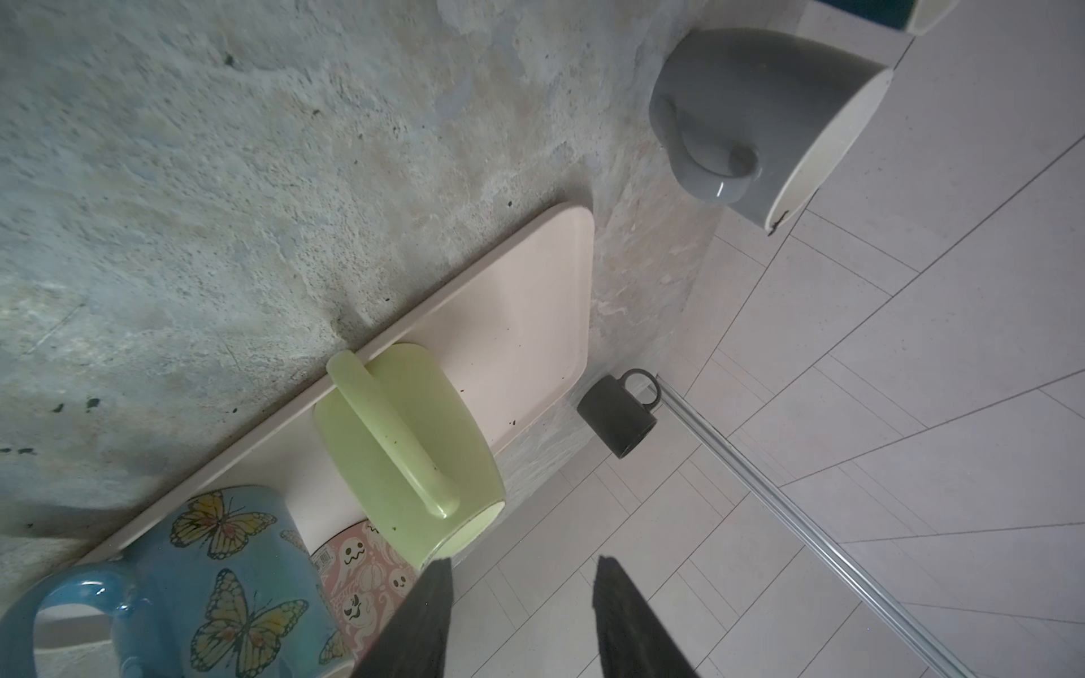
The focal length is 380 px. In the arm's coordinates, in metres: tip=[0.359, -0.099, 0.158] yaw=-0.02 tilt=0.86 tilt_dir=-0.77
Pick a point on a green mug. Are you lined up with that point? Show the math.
Green mug: pixel (405, 447)
Spot straight below the gripper: (282, 241)
Gap right in the picture ≈ -0.005 m (measured in the arm's xy plane; from this camera angle, the point appears right of the landing spot)
Gap up in the picture ≈ -0.061 m
Picture right, in the arm's axes = (cos(yaw), sin(yaw)) = (cos(-0.02), sin(-0.02)) = (1.000, -0.020)
Picture up, in the arm's axes = (-sin(yaw), cos(yaw)) = (0.020, 1.000)
Move = gap right * picture right + gap up * picture up = -0.005 * (1.000, -0.020) + (-0.061) * (0.020, 1.000) = (-0.006, -0.061) m
New position = tip + move = (0.359, -0.099) + (-0.006, -0.061) = (0.353, -0.160) m
Length of the move = sqrt((-0.006)^2 + (-0.061)^2) = 0.061 m
Lined up (within 0.02 m)? 0.061 >= 0.02, so no
